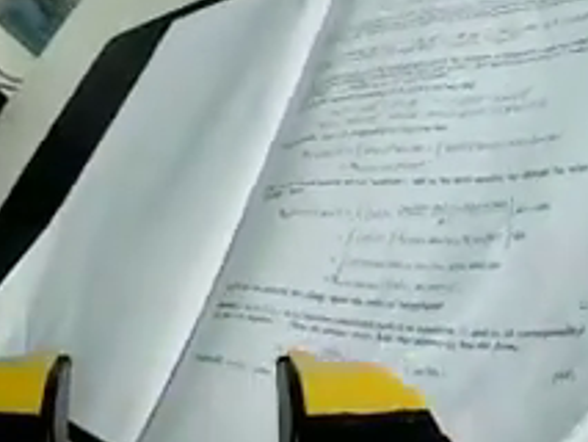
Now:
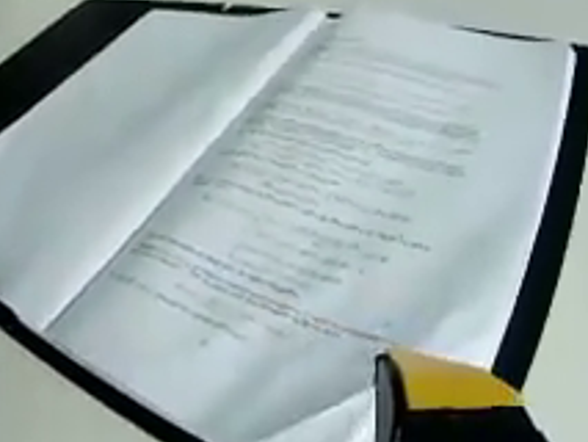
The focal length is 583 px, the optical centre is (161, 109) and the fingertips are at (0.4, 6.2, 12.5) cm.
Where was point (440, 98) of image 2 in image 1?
out of view
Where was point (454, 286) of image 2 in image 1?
out of view
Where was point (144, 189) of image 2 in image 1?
[212, 228]
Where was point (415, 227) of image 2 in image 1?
[569, 143]
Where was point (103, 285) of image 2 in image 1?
[189, 372]
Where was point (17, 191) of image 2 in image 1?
[81, 278]
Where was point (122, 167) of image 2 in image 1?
[182, 208]
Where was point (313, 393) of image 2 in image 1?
out of view
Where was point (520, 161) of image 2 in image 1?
out of view
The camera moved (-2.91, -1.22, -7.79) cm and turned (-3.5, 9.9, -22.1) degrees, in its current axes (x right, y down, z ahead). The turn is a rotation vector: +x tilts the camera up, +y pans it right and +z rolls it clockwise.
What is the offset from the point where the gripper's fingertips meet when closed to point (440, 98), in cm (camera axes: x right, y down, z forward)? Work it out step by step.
Same point in image 1: out of view, so can't triangulate
Estimated depth ≈ 30.6 cm
Right of the camera ≈ 15.9 cm
Down from the camera ≈ -0.6 cm
From the fingertips = (right, down, depth) − fingertips = (15.9, -0.6, 30.6) − (0.4, 6.2, 12.5) = (15.5, -6.8, 18.1) cm
Between the fingers? no
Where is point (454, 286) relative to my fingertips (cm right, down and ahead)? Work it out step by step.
Same point in image 1: out of view, so can't triangulate
Estimated depth ≈ 21.0 cm
Right of the camera ≈ 12.0 cm
Down from the camera ≈ 7.3 cm
From the fingertips = (right, down, depth) − fingertips = (12.0, 7.3, 21.0) − (0.4, 6.2, 12.5) = (11.6, 1.1, 8.5) cm
Between the fingers? no
